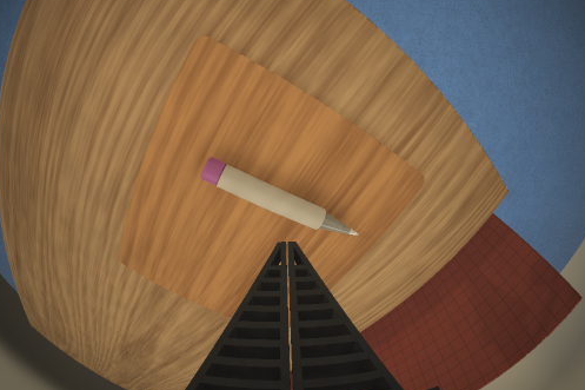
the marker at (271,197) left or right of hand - left
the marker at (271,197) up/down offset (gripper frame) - up 8 millimetres
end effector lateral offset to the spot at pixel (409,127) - right 101 millimetres
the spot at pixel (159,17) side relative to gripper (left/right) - left
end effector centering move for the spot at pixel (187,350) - left 165 millimetres, then down 300 millimetres
